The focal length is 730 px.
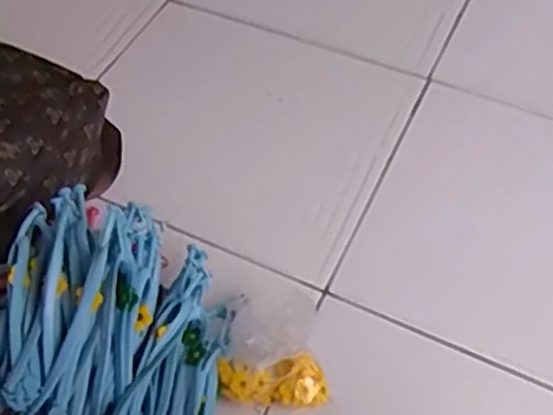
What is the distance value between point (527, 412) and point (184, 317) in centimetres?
47.6

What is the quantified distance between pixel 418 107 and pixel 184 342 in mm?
503

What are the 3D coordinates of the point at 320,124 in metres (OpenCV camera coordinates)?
(0.051, -0.105, 0.980)

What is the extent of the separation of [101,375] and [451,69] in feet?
2.206

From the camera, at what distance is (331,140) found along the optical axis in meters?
0.972

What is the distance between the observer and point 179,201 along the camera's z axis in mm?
911

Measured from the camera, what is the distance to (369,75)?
3.363 feet

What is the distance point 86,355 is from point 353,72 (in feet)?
1.894

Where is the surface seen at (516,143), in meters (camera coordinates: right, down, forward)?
(0.284, -0.076, 0.987)

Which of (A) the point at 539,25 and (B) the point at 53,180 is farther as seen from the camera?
(A) the point at 539,25

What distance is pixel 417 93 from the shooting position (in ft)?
3.344

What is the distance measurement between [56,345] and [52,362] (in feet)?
0.047

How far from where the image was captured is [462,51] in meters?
1.088

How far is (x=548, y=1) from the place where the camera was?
118.4 centimetres

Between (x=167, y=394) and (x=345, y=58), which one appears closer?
(x=167, y=394)

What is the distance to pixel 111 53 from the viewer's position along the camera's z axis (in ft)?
3.299

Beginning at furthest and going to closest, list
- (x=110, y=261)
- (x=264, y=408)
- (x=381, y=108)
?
1. (x=381, y=108)
2. (x=264, y=408)
3. (x=110, y=261)

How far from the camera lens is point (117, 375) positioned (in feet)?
2.012

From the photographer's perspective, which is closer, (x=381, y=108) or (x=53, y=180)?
(x=53, y=180)

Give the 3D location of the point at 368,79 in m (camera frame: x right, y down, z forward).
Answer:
(0.113, -0.165, 1.018)

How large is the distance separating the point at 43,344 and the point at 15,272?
0.078 meters

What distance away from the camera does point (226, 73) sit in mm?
1004

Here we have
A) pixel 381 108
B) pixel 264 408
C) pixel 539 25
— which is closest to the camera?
pixel 264 408
